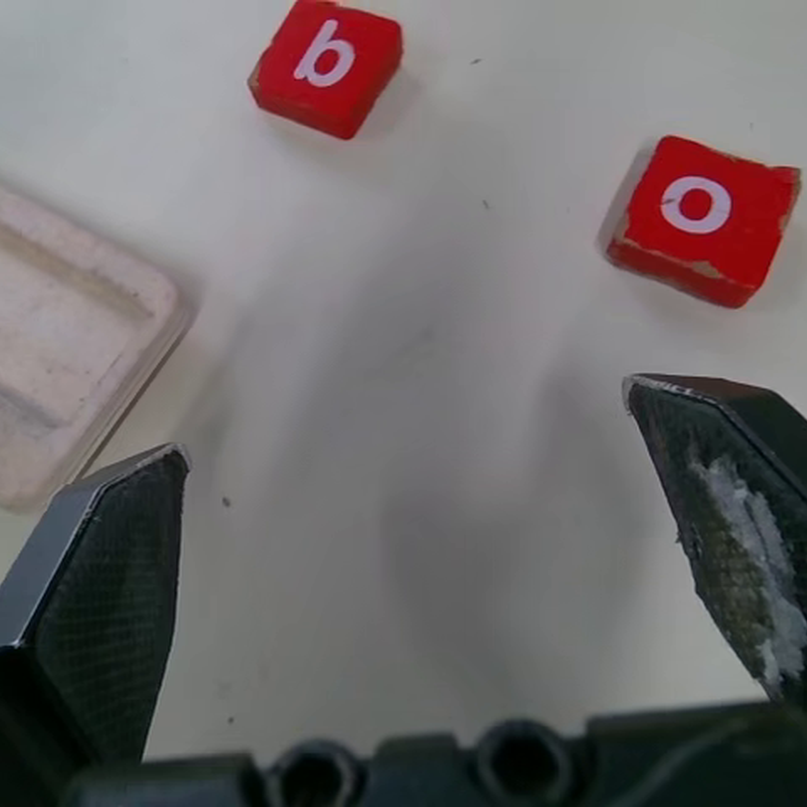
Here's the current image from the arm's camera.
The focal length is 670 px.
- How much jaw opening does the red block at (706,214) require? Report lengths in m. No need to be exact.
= 0.03
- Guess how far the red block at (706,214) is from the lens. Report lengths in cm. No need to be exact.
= 14
